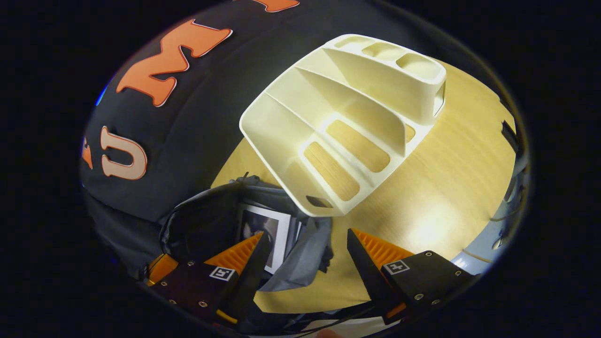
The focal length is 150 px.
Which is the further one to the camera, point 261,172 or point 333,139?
point 261,172

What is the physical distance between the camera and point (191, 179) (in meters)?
0.640

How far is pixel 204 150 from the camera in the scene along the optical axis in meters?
0.553

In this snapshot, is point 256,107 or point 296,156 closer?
point 256,107

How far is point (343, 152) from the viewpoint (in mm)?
315

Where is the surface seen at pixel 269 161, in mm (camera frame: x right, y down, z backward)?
(-51, -21, -234)

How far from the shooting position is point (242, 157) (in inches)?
23.77

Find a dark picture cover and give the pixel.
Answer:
(270, 220)

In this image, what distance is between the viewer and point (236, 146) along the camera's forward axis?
0.637 meters

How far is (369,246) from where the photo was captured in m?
0.097

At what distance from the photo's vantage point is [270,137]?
311 millimetres

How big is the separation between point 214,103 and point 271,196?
0.423 metres

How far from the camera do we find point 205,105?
395mm

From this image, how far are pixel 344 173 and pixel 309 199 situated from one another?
0.391ft

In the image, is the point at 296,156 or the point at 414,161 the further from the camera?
the point at 296,156

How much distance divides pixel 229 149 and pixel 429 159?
0.719 m

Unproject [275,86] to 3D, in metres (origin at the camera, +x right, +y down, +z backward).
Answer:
(-0.047, -0.180, -0.229)

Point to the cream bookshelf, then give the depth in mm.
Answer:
(338, 126), 336 mm

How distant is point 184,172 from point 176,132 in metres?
0.280
